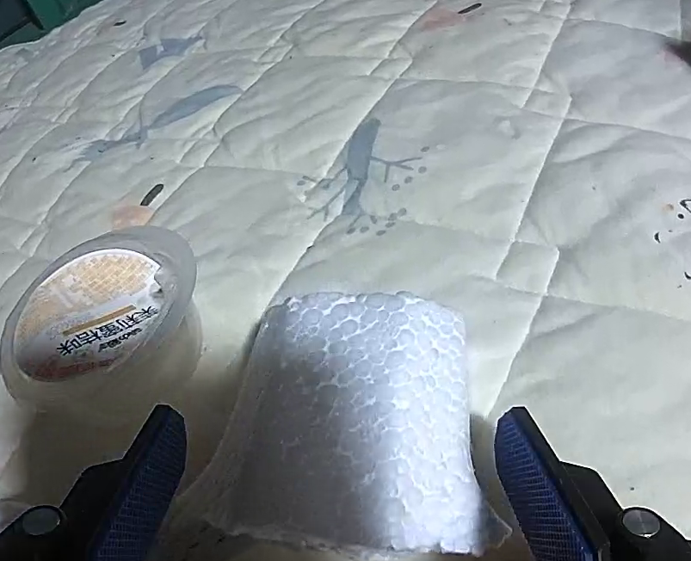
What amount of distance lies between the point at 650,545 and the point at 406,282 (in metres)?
0.107

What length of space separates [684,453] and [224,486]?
0.113 m

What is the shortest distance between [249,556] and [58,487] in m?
0.075

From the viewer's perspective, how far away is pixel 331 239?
178 millimetres

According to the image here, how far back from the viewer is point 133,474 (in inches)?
3.45

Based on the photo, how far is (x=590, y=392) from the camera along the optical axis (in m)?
0.125

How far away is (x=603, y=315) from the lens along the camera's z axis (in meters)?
0.136

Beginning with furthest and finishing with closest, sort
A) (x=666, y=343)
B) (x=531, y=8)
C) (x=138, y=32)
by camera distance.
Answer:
(x=138, y=32) > (x=531, y=8) > (x=666, y=343)

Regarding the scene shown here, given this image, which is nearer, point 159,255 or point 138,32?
point 159,255

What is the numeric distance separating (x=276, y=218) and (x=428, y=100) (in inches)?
3.16

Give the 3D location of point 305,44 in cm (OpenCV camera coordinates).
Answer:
(-2.1, -12.5, 26.2)

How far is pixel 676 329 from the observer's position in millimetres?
126

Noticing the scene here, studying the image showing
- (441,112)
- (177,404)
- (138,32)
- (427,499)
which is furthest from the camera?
(138,32)

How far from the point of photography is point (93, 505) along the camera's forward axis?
0.253ft

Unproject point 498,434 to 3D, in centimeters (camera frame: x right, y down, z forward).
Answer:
(3.5, 3.5, 11.3)

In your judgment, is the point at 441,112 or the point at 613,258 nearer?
the point at 613,258

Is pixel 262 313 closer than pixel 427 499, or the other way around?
pixel 427 499

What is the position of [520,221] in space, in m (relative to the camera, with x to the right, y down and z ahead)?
(0.055, -0.019, 0.161)

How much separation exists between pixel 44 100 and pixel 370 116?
0.269 metres

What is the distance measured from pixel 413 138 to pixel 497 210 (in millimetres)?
49

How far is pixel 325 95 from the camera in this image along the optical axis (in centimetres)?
22.8

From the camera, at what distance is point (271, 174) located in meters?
0.206

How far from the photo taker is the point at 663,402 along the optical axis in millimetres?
117
